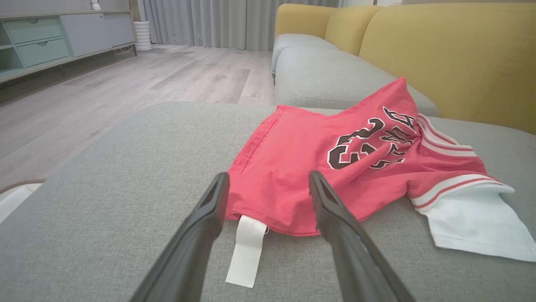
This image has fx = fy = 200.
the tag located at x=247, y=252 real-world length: 6 cm.
